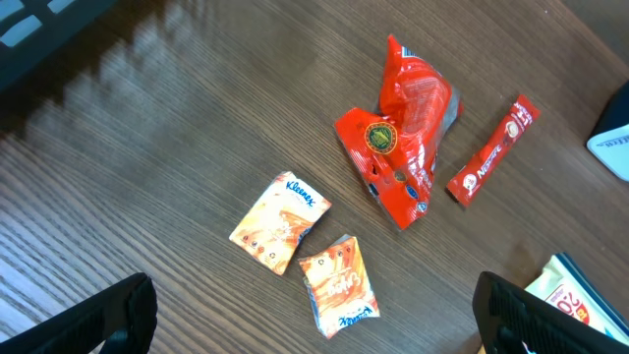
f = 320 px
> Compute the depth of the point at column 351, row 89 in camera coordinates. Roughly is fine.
32 cm
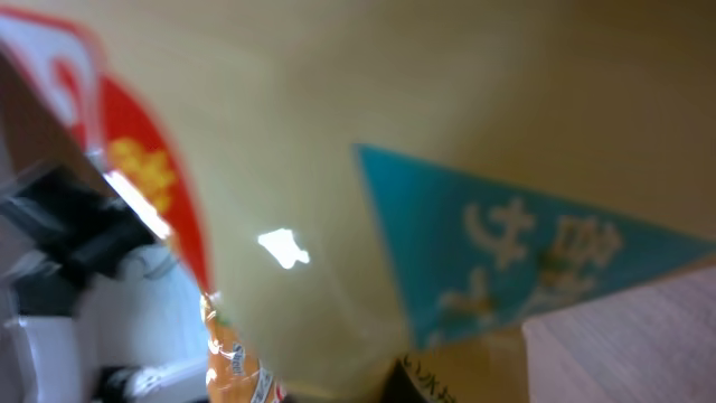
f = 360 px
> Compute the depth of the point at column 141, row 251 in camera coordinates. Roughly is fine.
42 cm
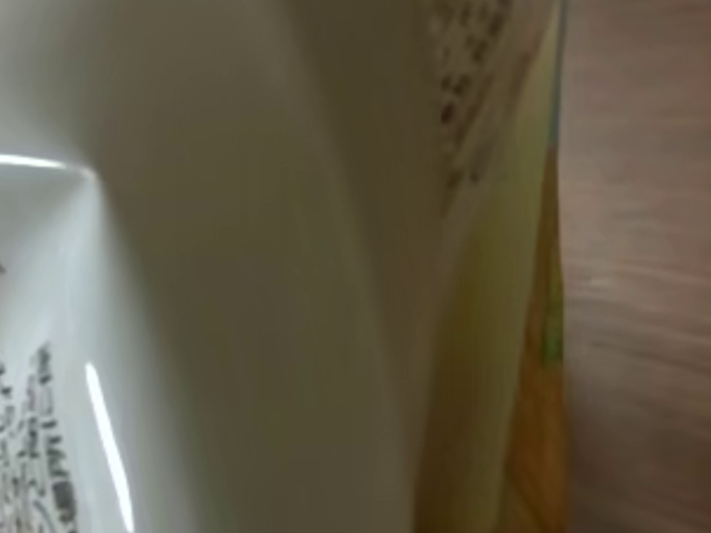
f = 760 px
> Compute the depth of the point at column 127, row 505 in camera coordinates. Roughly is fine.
7 cm
